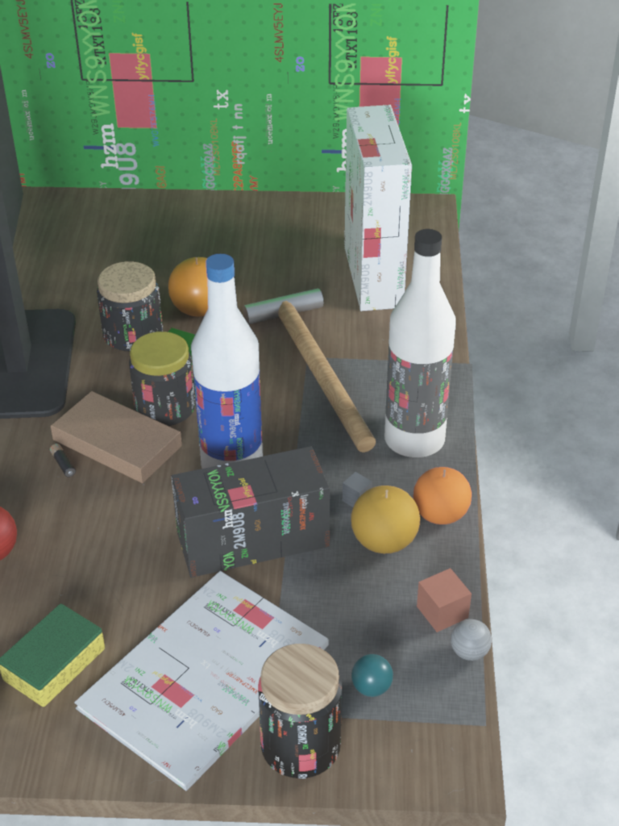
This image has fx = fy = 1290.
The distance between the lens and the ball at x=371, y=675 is 1.30 m.
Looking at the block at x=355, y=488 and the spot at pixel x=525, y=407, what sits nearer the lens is the block at x=355, y=488.
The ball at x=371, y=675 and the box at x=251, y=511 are 0.23 m apart.
